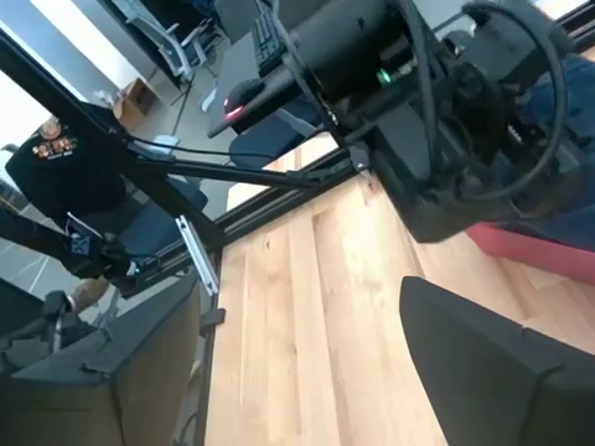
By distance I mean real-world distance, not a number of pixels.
distance from the spot at pixel 120,336 to the spot at pixel 202,319 = 62.9 cm.
distance from the spot at pixel 228,94 to the spot at pixel 325,58 = 83.7 cm.
distance from the spot at pixel 286,356 to the spot at pixel 384,300 = 14.8 cm.
foreground pick, the spot at pixel 202,319 vs the spot at pixel 286,356 = The spot at pixel 286,356.
the spot at pixel 120,336 z-depth = 6.7 cm.
closest between the spot at pixel 384,300 and the spot at pixel 370,208 = The spot at pixel 384,300.
